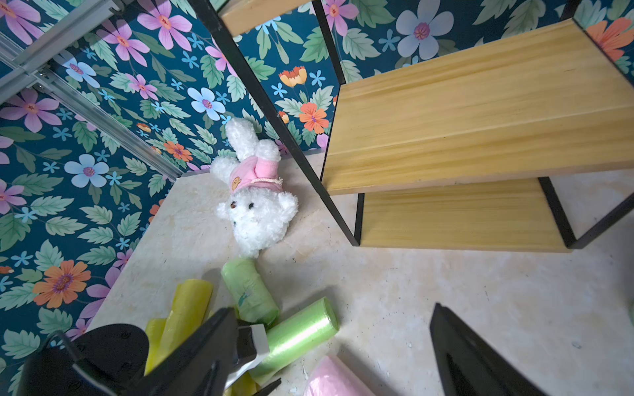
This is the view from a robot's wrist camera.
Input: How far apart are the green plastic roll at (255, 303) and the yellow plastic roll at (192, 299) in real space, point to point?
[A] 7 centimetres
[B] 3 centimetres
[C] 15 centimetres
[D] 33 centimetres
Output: [C]
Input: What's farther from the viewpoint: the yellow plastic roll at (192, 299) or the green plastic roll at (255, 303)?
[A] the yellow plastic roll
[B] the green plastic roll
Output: [A]
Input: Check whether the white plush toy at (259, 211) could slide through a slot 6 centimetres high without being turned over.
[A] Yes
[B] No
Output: [B]
